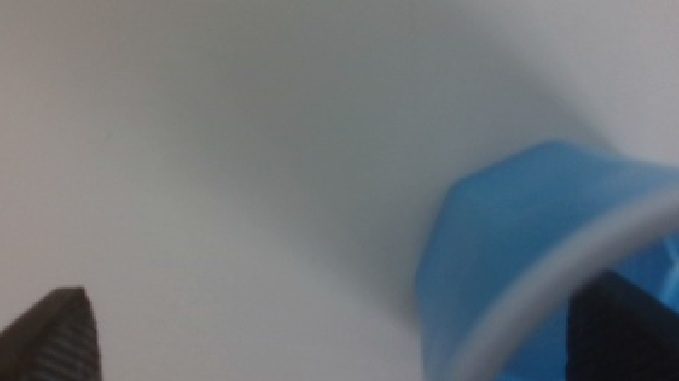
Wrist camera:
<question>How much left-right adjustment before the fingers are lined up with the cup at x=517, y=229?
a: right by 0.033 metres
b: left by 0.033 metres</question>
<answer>a</answer>
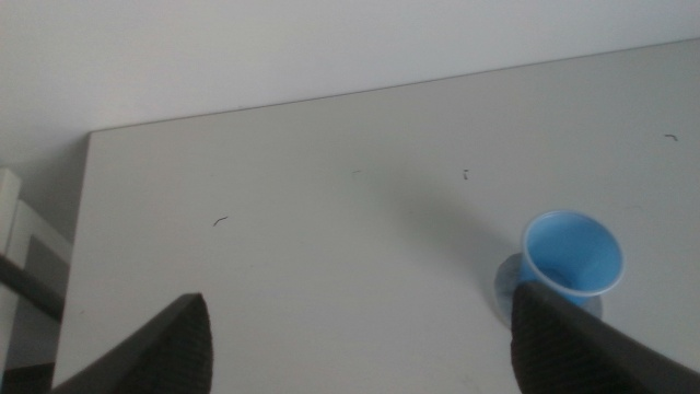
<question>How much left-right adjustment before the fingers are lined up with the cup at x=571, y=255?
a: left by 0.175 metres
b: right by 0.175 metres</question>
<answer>b</answer>
